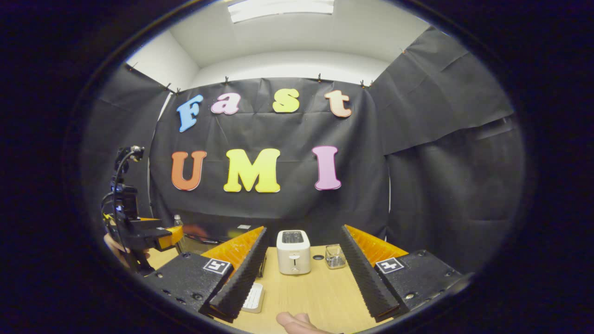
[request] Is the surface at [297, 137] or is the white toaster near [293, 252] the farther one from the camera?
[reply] the surface at [297, 137]
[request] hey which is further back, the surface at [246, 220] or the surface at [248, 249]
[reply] the surface at [246, 220]
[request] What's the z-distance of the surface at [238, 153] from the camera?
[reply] about 91.6 cm
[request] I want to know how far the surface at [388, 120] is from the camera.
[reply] about 87.2 cm
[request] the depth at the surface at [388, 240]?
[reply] about 83.9 cm
